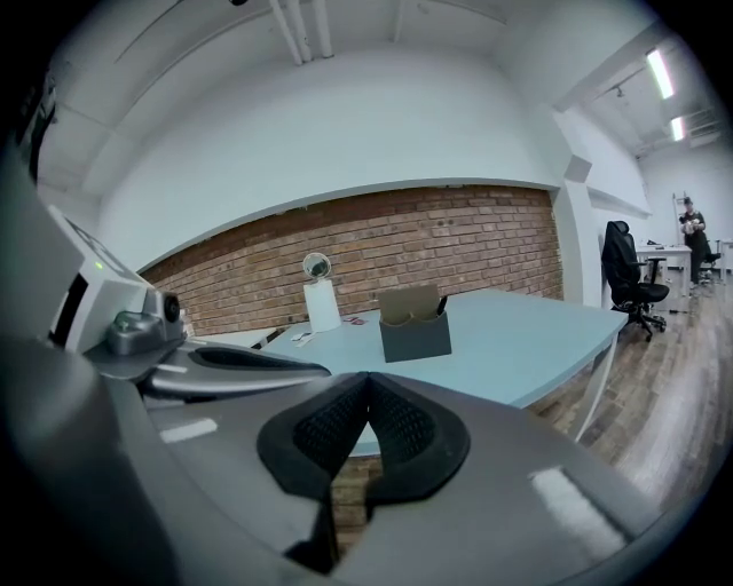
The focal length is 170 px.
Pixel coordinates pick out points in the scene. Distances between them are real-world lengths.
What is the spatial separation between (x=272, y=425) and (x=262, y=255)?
110.7 centimetres

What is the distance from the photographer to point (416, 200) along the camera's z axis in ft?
2.996

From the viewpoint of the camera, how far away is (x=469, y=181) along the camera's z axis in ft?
2.695

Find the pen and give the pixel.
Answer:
[441, 306]

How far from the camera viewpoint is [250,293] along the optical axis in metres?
0.960

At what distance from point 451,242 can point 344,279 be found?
2.174 ft

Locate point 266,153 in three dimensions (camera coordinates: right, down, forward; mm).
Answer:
(-578, -785, 748)

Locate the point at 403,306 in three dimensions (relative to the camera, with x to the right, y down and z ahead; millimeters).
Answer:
(90, 37, 426)

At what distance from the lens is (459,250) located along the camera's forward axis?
0.938 m

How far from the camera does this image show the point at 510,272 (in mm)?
941

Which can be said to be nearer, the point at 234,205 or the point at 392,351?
the point at 392,351

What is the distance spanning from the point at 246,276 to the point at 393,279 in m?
0.898

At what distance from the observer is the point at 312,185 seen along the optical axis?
0.778 meters

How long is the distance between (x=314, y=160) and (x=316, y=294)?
0.706 meters

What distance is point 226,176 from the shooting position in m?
0.759

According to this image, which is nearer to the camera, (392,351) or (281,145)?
(392,351)

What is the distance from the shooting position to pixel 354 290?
3.145ft

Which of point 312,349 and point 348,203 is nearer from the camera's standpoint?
point 312,349
